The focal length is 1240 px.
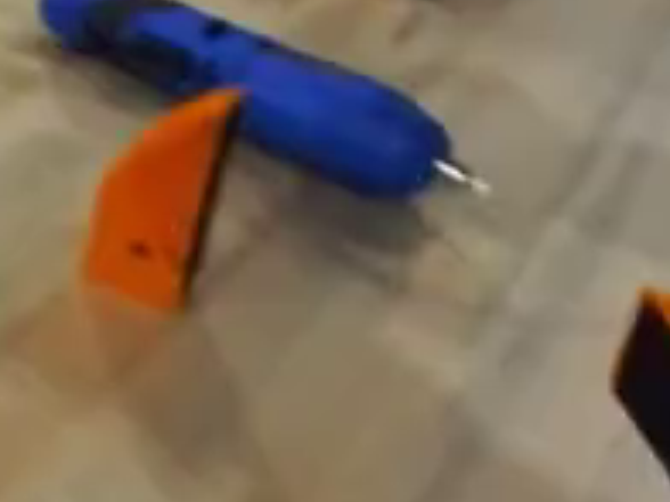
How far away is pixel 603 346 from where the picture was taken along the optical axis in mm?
515

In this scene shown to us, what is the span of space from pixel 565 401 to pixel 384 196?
0.119 m

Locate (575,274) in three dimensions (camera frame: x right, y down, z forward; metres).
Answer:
(0.096, 0.010, 0.552)

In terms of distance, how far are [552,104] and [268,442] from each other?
0.322 m

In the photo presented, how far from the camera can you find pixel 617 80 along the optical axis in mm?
726

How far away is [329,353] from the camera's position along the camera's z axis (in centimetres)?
46.4

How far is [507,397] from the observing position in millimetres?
472

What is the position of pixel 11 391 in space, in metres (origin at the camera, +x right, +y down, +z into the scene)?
(-0.106, 0.047, 0.401)

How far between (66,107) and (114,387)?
0.611ft

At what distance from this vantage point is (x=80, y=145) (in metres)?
0.533

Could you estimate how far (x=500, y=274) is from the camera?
1.761 feet

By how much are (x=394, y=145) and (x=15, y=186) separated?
157 mm

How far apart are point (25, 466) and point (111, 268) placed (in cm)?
10.0

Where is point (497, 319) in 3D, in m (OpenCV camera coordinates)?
(0.060, 0.027, 0.511)

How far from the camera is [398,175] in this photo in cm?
53.5

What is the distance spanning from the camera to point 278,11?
693 mm

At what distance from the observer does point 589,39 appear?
76.2cm

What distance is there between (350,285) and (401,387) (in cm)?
5.9
